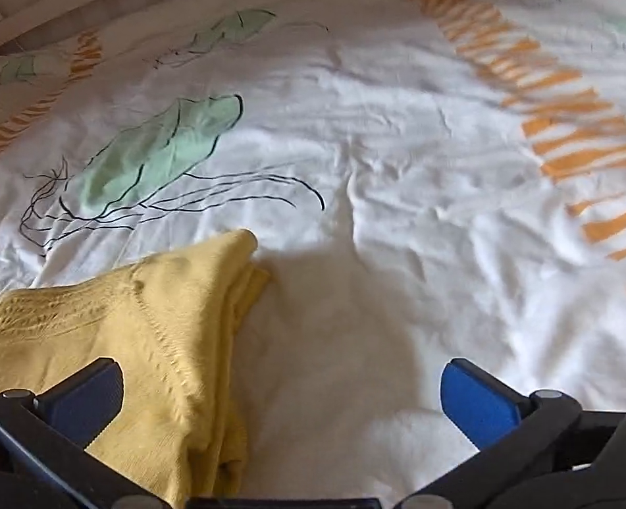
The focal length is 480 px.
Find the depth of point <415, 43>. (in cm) Approximately 58.6 cm
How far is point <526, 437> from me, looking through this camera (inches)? Approximately 2.9 in
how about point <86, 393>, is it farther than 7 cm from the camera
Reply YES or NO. YES
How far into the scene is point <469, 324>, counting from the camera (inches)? Approximately 9.0 in
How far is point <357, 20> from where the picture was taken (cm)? Approximately 75.2 cm
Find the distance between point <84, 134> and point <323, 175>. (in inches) Approximately 18.6 in
